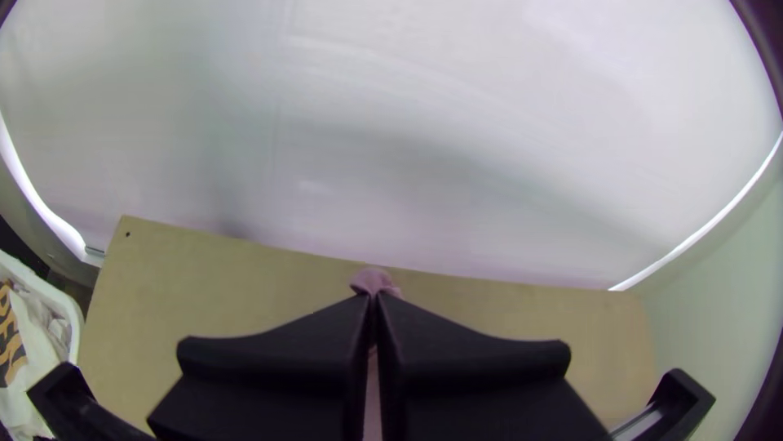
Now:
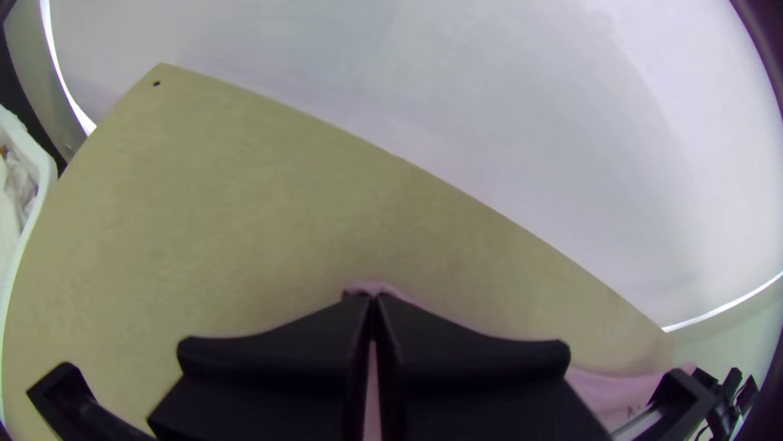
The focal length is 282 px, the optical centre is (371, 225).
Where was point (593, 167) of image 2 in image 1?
[465, 197]
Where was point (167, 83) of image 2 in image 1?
[135, 233]
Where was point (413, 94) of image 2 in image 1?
[300, 192]
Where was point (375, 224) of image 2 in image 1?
[286, 302]
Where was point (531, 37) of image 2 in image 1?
[364, 133]
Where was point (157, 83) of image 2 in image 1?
[128, 234]
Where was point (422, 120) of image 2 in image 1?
[314, 206]
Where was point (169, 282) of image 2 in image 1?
hidden
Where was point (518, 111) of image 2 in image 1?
[379, 182]
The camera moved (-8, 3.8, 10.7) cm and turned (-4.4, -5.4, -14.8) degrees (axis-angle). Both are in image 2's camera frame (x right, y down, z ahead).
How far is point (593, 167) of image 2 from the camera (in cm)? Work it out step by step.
Match in image 1: (465, 197)
Lens distortion: too large to triangulate
Depth by eye ~ 23.7 cm
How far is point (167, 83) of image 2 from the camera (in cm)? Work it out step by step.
Match in image 1: (135, 233)
Lens distortion: too large to triangulate
Depth by eye ~ 16.9 cm
